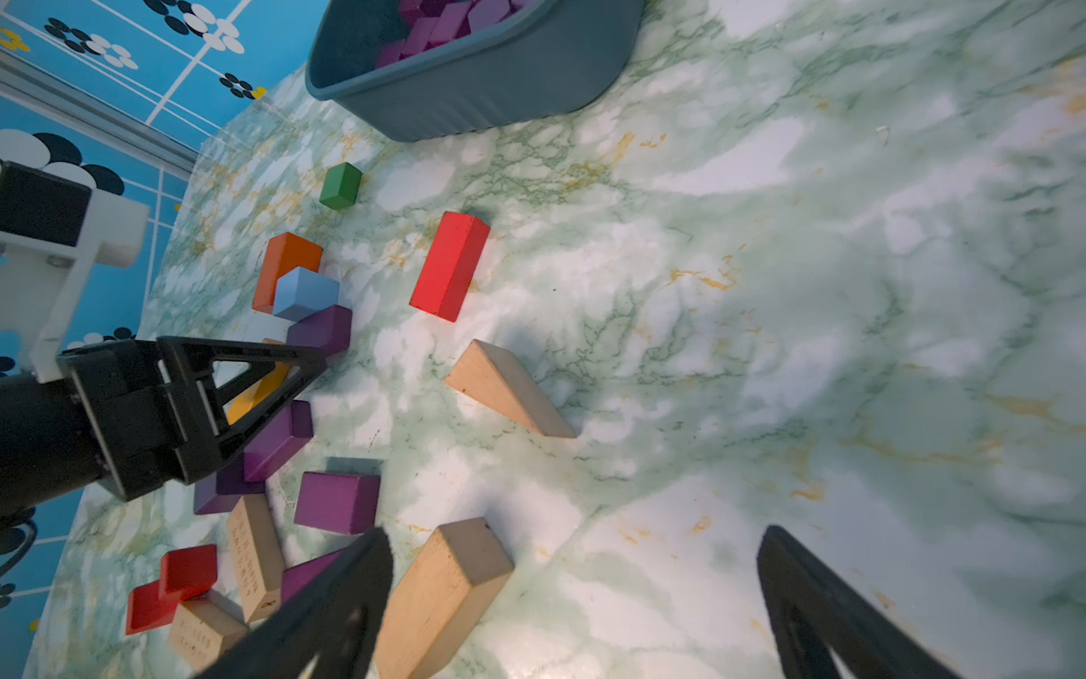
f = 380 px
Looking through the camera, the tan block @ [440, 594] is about fifteen centimetres away.
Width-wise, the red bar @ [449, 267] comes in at three centimetres.
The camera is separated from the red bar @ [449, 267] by twenty-two centimetres.
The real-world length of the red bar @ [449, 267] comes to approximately six centimetres.
